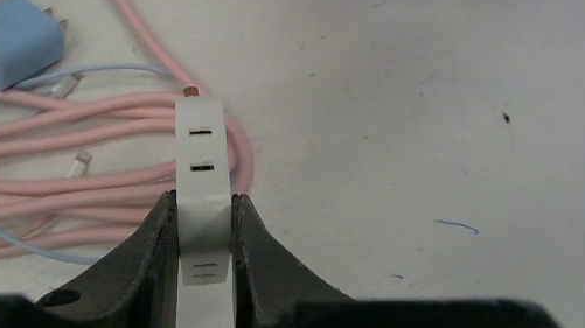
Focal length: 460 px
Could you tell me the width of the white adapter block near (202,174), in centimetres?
roughly 1.6 cm
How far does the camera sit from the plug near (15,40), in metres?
roughly 0.235 m
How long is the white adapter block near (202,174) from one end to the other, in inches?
roughly 2.5 in
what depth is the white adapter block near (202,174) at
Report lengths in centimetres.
roughly 13.7 cm
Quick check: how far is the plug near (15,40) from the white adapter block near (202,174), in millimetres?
roughly 155 mm
